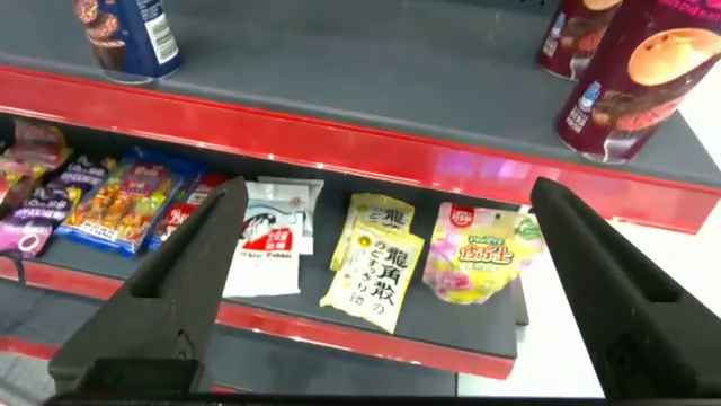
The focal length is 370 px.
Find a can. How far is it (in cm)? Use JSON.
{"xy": [128, 34], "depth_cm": 27.4}
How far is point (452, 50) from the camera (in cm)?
39.7
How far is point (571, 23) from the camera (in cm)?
33.3
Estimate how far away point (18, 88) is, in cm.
33.0
